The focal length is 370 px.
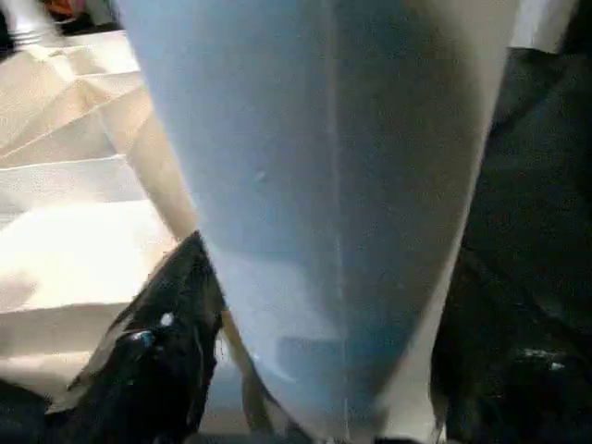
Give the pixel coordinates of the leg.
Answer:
(324, 166)

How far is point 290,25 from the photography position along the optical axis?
0.118 feet
